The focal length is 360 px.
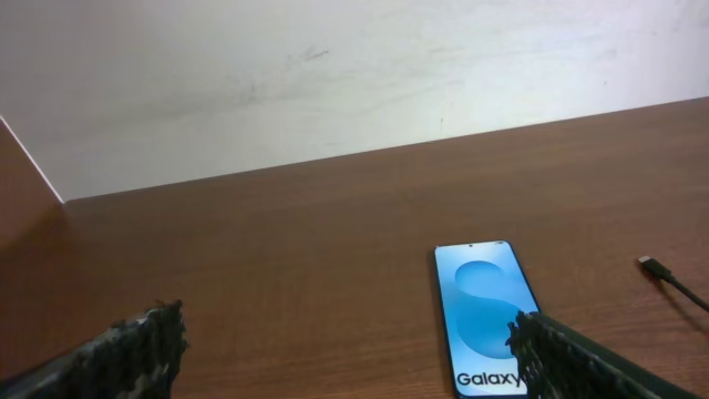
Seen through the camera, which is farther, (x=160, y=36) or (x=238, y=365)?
(x=160, y=36)

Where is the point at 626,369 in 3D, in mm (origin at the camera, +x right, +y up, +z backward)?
(48, -30, -63)

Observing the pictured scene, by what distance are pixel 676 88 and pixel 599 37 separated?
0.170 meters

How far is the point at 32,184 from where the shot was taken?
2.044ft

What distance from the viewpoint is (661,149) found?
47.3cm

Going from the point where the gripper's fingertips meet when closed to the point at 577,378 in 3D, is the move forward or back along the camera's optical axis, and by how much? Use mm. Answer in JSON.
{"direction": "back", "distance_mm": 23}

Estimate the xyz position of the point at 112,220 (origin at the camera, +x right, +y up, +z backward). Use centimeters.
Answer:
(-38.8, -3.2, -57.0)

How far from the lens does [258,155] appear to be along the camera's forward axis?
2.078 ft

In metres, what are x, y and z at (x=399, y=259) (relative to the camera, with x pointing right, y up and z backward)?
(0.046, -0.062, -0.374)

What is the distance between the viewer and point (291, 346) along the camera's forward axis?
30.3 cm

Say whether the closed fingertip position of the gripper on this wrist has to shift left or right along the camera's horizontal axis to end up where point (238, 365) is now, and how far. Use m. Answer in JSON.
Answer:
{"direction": "left", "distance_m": 0.096}

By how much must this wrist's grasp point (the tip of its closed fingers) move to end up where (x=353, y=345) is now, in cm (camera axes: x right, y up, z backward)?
(0.0, -8.5, -19.9)

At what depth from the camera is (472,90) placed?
0.579m

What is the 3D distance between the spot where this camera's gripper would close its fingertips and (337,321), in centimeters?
23.6

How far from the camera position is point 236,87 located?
0.572 m

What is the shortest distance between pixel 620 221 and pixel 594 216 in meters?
0.023

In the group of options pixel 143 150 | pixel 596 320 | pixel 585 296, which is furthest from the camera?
pixel 143 150

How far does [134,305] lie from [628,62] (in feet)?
2.501

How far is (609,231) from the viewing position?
0.357m

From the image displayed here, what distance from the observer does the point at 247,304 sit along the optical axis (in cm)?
35.6

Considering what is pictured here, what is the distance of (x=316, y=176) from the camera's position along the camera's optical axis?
0.579 metres

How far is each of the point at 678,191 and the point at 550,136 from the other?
195 mm

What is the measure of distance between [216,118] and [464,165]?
0.407 m

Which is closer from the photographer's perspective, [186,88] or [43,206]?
[186,88]

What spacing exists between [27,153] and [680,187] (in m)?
0.968

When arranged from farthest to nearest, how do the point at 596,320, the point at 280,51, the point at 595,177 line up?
1. the point at 280,51
2. the point at 595,177
3. the point at 596,320

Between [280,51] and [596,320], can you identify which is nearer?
[596,320]
